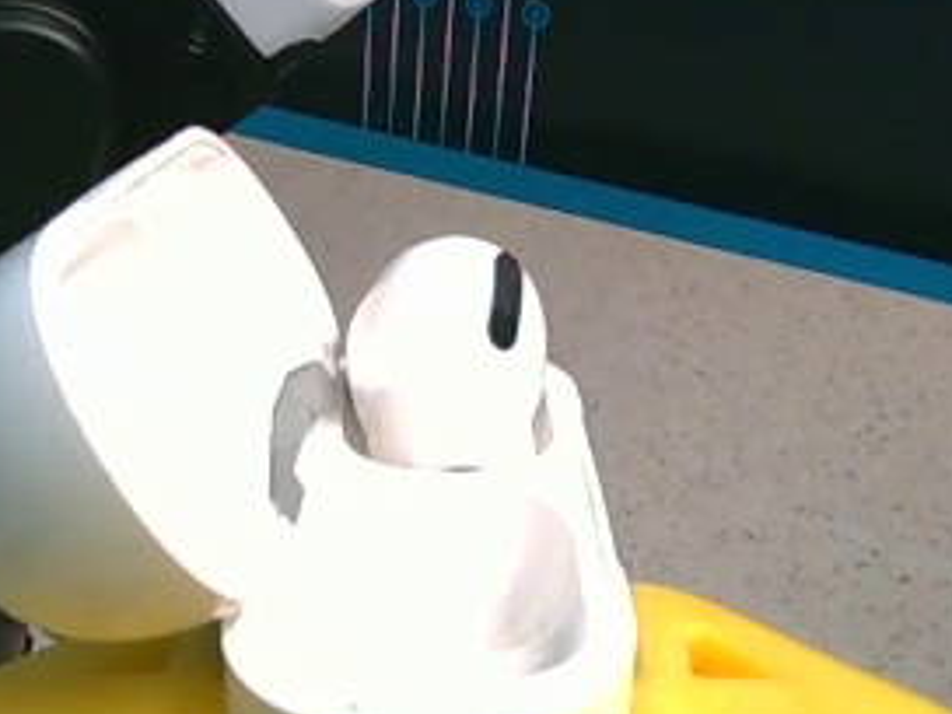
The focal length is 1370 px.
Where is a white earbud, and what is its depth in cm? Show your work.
Pixel: (449, 334)
Opposite edges: (344, 353), (544, 353)
Size in pixels = 544 - 344 = 200 px
Physical size ~ 1.4 cm
Depth = focal length * physical size / size in pixels = 1370 * 1.4 / 200 = 9.6 cm
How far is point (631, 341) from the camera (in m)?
0.64
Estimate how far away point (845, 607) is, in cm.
47.9
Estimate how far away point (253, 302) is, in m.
0.09
